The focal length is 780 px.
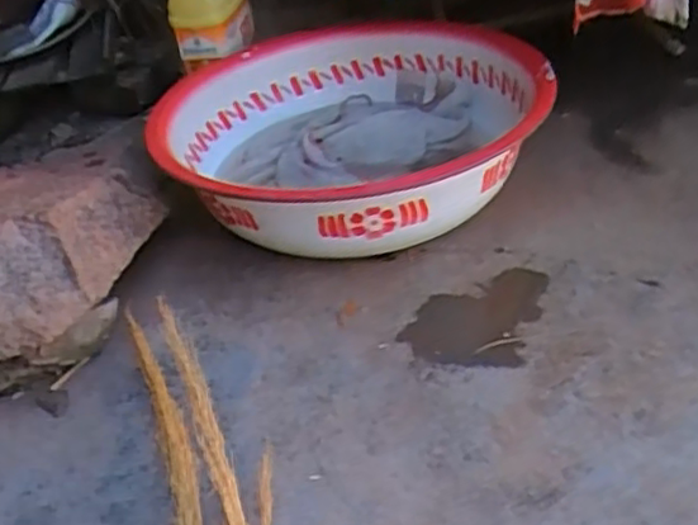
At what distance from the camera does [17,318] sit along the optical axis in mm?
601

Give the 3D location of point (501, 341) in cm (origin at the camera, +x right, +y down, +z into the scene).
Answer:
(12.4, 6.4, 63.4)

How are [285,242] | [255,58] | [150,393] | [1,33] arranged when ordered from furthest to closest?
[1,33], [255,58], [285,242], [150,393]

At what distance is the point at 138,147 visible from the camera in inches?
34.99

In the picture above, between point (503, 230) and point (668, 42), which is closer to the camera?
point (503, 230)

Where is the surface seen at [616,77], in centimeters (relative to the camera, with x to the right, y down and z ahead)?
(35.3, -24.3, 102.4)

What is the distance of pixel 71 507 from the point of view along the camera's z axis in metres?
0.546

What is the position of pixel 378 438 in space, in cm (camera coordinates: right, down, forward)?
(2.1, 12.7, 56.5)

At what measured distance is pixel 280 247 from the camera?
0.718 meters

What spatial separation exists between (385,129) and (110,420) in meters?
0.443

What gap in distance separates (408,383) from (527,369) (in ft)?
0.306

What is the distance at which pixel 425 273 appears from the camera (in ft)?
2.349

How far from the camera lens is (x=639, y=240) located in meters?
0.722

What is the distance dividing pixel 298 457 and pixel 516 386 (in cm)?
17.3

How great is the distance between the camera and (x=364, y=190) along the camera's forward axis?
24.46 inches

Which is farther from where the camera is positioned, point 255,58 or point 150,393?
point 255,58

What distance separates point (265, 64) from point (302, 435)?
48.8cm

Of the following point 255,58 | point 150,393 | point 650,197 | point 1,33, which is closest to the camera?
point 150,393

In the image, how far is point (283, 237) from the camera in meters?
0.694

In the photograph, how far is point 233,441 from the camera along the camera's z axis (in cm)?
57.4

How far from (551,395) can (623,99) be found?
0.542 m

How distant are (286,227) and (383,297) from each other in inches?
4.22

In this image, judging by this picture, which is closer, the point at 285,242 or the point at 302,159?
the point at 285,242
